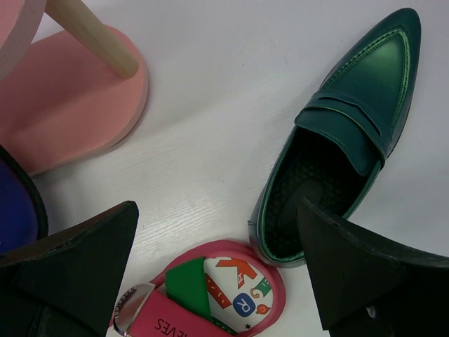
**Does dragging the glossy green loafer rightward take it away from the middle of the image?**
yes

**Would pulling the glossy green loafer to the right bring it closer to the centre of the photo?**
no

